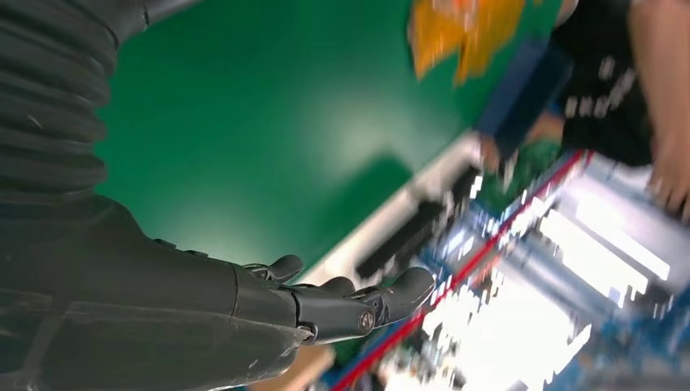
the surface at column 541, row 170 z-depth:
2.77 m
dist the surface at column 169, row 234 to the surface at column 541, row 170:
2.96 m
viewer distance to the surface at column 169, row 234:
0.43 m
